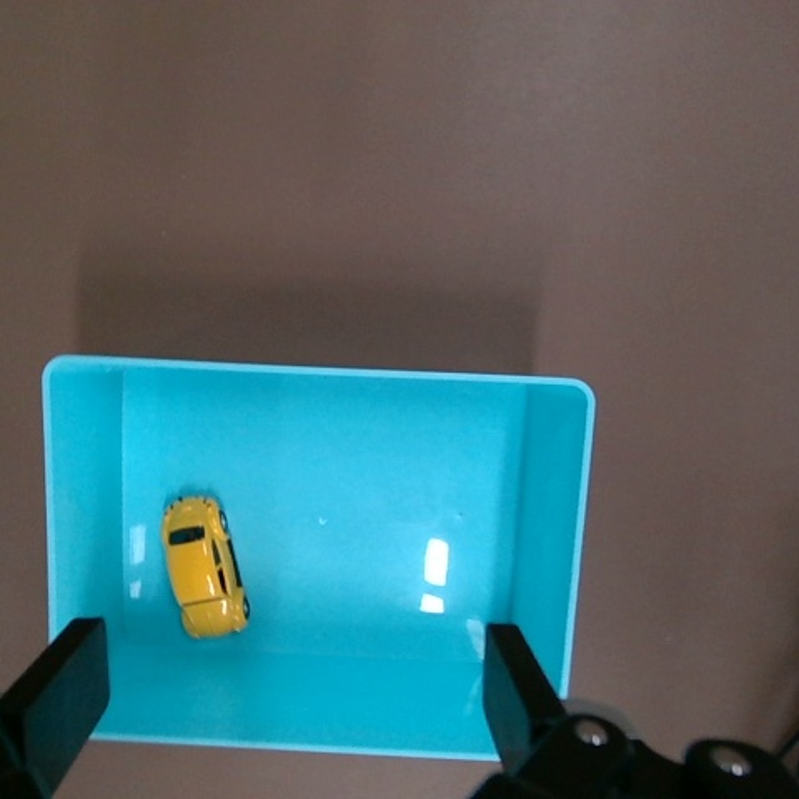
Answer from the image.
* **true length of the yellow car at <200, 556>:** 104 mm
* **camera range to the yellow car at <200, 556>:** 451 mm
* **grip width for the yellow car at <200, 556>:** 47 mm
